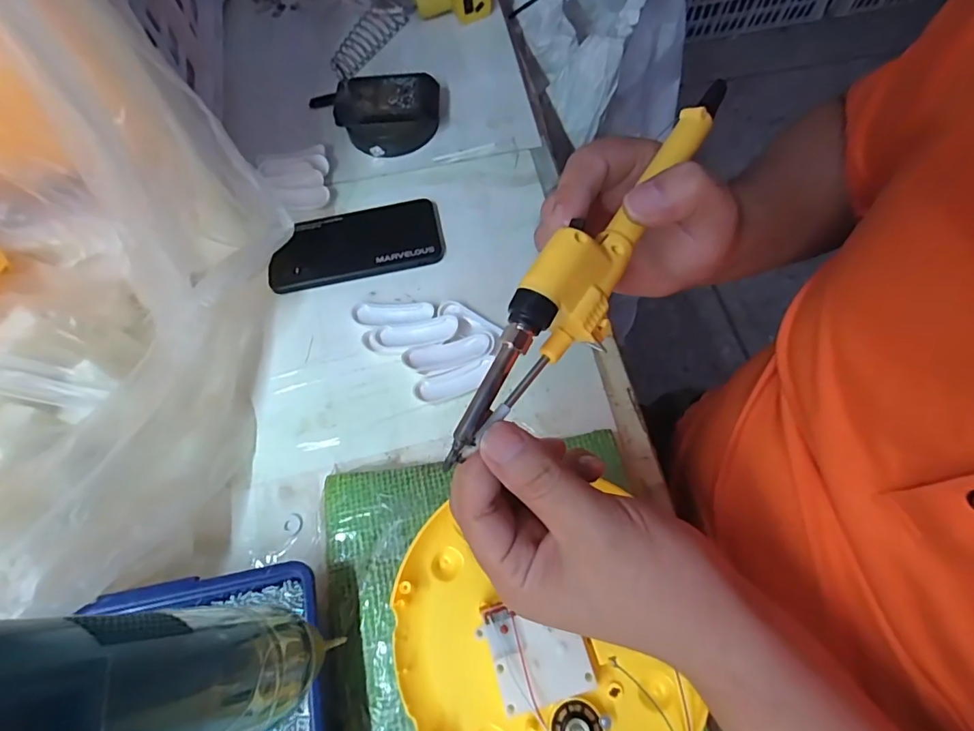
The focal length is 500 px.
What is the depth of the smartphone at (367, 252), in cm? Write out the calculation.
Edges: (269, 264), (442, 229)
Physical span across the line of sight ≈ 16.6 cm
Span in the image = √((442 - 269)² + (264 - 229)²) = 177 px
Depth = focal length × physical span / span in the image = 500 × 16.6 / 177 = 46.9 cm
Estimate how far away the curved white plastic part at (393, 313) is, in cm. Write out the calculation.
Edges: (352, 314), (434, 313)
Physical span across the line of sight ≈ 7.2 cm
Span in the image = √((434 - 352)² + (314 - 313)²) = 82 px
Depth = focal length × physical span / span in the image = 500 × 7.2 / 82 = 43.9 cm
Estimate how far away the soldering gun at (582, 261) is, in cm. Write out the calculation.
Edges: (724, 80), (446, 468)
Physical span across the line of sight ≈ 21.4 cm
Span in the image = √((724 - 446)² + (468 - 80)²) = 477 px
Depth = focal length × physical span / span in the image = 500 × 21.4 / 477 = 22.4 cm
